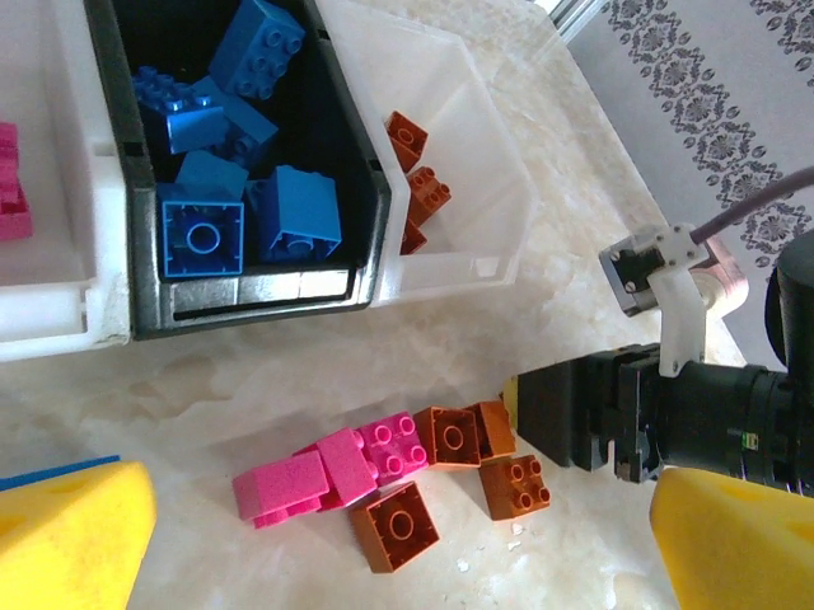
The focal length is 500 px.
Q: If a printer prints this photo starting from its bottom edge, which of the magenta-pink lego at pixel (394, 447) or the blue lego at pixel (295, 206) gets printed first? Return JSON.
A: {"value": "the magenta-pink lego"}
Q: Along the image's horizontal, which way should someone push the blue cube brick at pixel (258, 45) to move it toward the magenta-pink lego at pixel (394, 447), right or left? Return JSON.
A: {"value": "right"}
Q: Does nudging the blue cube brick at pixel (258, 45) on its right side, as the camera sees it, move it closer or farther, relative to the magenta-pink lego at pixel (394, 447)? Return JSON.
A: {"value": "farther"}
